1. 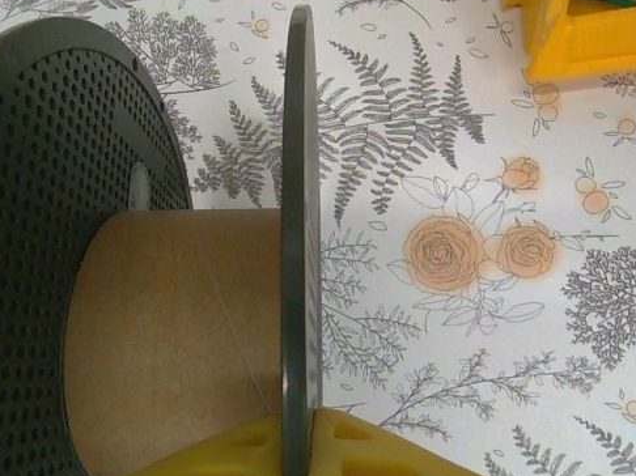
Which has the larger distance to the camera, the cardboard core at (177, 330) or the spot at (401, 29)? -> the spot at (401, 29)
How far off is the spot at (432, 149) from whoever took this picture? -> 273 mm
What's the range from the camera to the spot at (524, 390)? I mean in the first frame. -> 255 mm
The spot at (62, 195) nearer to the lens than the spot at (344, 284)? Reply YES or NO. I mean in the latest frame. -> YES
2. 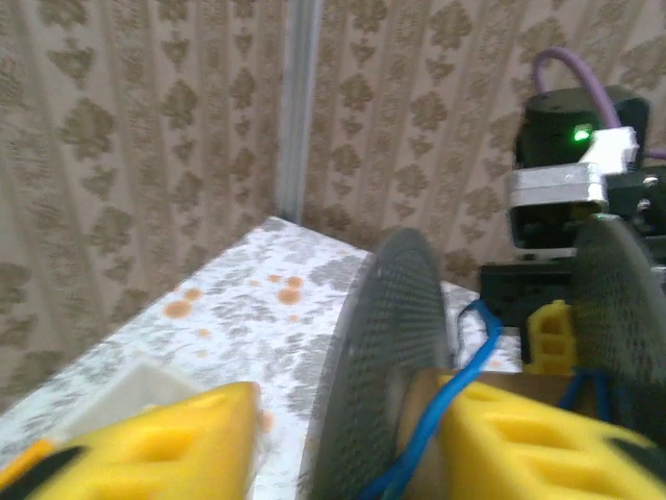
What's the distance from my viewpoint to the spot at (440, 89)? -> 685 mm
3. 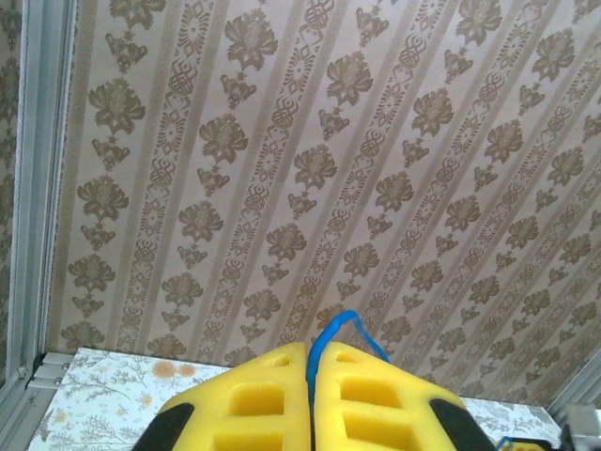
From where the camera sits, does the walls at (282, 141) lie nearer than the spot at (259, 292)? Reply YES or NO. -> YES
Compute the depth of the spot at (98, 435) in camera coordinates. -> 520 mm
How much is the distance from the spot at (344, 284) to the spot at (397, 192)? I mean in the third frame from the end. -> 55 mm
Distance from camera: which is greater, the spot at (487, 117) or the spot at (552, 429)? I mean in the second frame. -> the spot at (487, 117)
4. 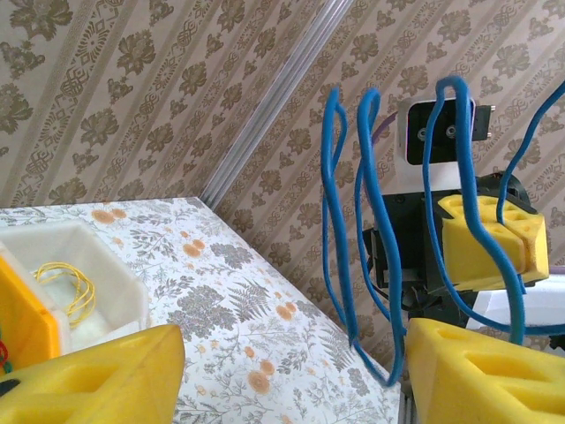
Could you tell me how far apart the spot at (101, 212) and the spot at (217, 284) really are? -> 258 mm
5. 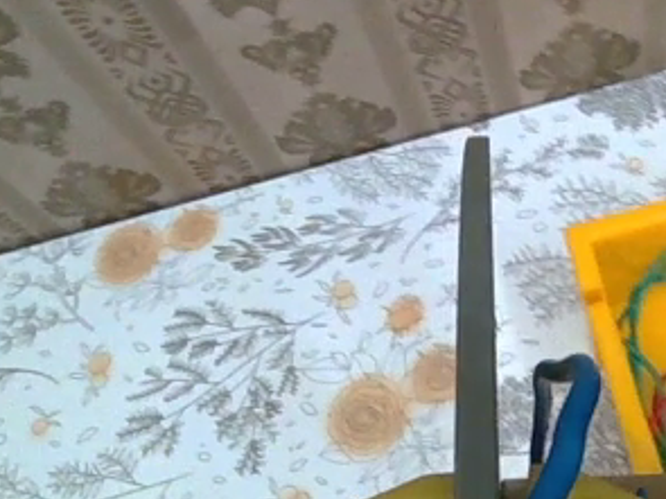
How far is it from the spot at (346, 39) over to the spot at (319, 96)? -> 44 mm
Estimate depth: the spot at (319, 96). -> 476 mm
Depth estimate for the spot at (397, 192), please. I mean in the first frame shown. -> 271 mm
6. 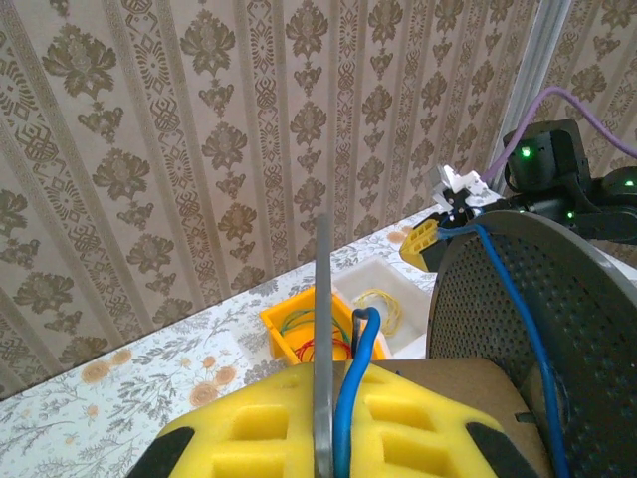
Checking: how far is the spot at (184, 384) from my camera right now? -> 587 mm
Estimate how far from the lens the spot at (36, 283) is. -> 505 mm
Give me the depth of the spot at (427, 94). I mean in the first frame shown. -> 277 mm
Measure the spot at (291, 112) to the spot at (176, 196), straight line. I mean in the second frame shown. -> 310 mm
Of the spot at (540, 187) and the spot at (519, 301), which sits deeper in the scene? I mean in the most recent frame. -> the spot at (540, 187)
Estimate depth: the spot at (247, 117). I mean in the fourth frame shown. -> 894 mm
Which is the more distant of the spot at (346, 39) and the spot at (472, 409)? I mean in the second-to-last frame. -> the spot at (346, 39)
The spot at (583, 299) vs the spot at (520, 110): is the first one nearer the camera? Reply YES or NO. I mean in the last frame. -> YES
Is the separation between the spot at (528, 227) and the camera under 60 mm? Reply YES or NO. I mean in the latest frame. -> NO
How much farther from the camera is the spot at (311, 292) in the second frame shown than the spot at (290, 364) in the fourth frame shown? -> 104 mm
